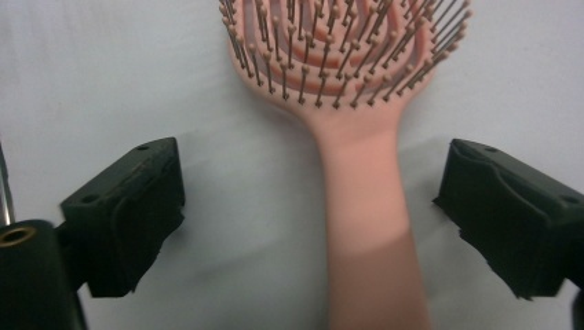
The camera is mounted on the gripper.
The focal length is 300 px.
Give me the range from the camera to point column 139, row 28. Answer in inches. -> Point column 139, row 28 sits about 4.4 inches away.
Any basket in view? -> No.
